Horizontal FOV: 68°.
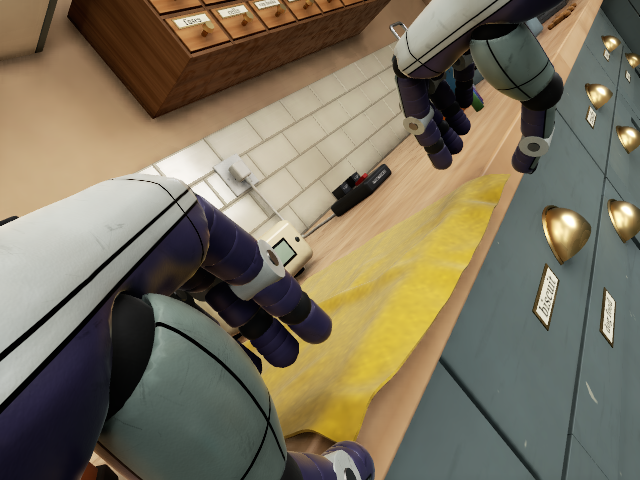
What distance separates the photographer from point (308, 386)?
0.729 feet

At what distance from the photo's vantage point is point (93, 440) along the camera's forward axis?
68mm

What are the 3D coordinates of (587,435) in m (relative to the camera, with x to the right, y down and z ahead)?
(0.208, 0.152, 0.368)

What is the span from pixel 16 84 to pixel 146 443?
38.02 inches

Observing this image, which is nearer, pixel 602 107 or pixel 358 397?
pixel 358 397

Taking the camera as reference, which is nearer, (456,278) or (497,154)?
(456,278)

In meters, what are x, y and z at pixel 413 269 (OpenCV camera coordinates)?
(0.050, 0.016, 0.256)

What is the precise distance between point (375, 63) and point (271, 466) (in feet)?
5.721

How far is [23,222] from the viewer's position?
8.2cm

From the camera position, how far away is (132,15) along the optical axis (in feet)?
2.873

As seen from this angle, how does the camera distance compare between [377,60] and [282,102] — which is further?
[377,60]

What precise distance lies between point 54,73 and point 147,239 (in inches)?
38.42

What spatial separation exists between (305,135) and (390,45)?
2.580 ft

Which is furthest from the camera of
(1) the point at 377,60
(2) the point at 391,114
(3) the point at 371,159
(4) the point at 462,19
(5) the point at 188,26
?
(1) the point at 377,60

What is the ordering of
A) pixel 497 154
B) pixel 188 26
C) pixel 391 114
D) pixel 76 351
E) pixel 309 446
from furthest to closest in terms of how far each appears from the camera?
pixel 391 114 > pixel 188 26 > pixel 497 154 > pixel 309 446 > pixel 76 351

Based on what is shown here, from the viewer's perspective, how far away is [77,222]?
84 millimetres

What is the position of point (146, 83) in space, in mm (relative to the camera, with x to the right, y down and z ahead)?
(-345, -312, 945)

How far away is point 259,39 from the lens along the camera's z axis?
102.8cm

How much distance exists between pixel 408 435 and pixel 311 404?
0.087 meters

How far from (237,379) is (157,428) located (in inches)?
0.61

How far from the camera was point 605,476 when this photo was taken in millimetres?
360

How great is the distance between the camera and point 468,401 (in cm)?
29.8

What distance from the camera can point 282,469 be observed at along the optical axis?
0.313 ft
